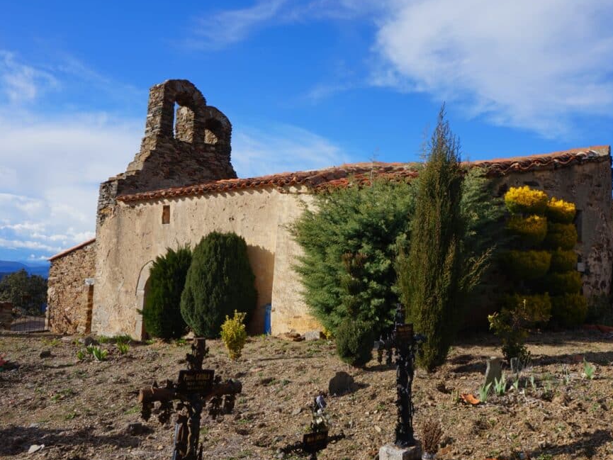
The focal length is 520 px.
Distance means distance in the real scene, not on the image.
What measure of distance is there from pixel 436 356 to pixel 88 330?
14052 millimetres

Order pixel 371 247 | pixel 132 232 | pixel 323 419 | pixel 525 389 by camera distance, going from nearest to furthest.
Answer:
1. pixel 323 419
2. pixel 525 389
3. pixel 371 247
4. pixel 132 232

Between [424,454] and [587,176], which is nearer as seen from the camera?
[424,454]

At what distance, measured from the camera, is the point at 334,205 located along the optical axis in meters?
9.79

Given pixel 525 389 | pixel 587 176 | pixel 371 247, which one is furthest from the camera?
pixel 587 176

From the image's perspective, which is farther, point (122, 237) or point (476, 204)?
point (122, 237)

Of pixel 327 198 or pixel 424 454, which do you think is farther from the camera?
pixel 327 198

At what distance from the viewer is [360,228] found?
9026 millimetres

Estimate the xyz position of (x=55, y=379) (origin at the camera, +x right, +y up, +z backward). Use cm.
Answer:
(-427, -255, -903)

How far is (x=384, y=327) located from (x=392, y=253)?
49.4 inches

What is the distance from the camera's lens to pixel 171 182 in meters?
18.0

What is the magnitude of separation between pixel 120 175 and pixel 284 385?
1213 centimetres

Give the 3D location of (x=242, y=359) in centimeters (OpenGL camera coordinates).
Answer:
(-110, -225, -909)

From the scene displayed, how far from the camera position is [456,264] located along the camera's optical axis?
7.08m

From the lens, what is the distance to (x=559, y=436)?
4870mm

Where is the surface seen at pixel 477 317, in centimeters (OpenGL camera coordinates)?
(339, -174, -1021)

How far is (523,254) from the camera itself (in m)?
9.85

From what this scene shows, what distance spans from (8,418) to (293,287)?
5686 millimetres

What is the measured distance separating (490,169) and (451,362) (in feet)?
14.8

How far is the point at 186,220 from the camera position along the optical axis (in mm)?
14395

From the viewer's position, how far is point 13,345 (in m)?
12.2

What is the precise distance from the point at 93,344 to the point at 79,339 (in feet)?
6.13

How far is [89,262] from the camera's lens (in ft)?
59.8
